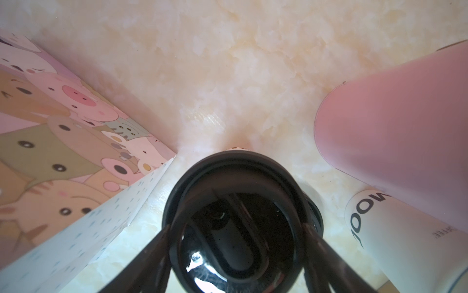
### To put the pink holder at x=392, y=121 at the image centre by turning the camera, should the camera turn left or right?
right

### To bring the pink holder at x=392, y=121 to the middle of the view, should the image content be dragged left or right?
left

